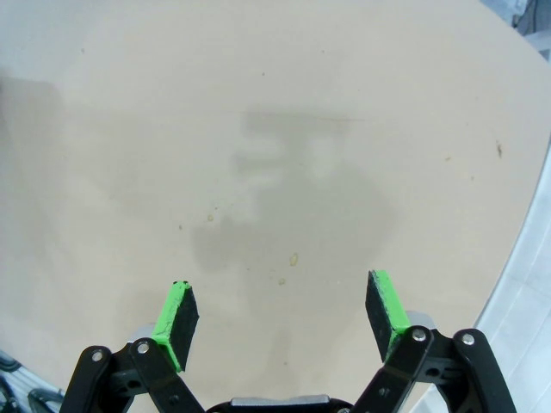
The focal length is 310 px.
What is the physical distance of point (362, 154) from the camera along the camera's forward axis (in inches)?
9.78

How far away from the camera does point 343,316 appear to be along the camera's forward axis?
11.07 inches

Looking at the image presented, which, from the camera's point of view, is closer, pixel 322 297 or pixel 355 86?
pixel 355 86

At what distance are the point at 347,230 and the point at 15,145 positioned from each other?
1.082ft

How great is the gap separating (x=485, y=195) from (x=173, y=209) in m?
0.29

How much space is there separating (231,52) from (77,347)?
0.34m

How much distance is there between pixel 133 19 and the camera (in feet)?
0.69

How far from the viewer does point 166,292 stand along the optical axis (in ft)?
0.87

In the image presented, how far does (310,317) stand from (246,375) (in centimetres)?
9.4

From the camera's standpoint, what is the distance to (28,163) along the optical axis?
0.758 feet

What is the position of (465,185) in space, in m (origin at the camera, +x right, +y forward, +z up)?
(0.180, 0.259, 0.026)

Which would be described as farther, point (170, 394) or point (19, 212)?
point (19, 212)

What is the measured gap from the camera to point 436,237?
269mm

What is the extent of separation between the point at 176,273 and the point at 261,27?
221mm

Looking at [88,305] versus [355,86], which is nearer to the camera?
[355,86]

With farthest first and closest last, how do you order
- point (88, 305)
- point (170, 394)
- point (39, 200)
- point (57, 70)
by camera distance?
point (88, 305), point (39, 200), point (57, 70), point (170, 394)

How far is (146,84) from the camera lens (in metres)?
0.23

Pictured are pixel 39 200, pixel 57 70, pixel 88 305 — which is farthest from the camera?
pixel 88 305

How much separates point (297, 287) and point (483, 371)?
209 mm

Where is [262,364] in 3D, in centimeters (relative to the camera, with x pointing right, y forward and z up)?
(-1.4, 28.9, -15.3)

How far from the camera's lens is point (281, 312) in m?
0.28

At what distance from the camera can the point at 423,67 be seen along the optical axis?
0.23m

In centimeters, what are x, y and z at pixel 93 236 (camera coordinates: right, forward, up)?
(-16.6, 25.0, -2.1)
